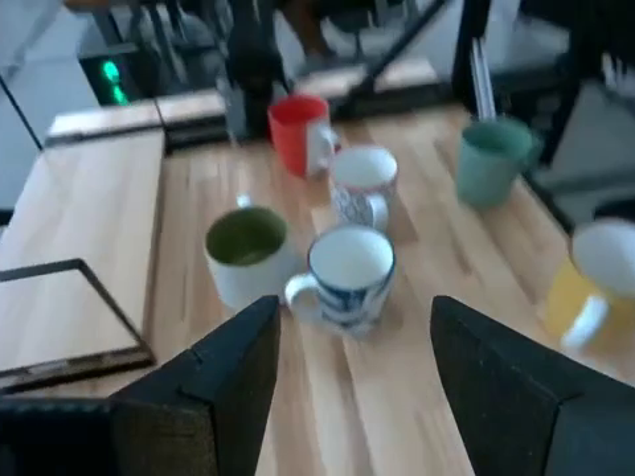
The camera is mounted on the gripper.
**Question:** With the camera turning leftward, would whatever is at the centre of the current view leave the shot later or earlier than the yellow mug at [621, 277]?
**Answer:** Later

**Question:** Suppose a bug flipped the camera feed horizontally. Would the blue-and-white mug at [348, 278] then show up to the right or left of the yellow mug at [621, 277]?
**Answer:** Right

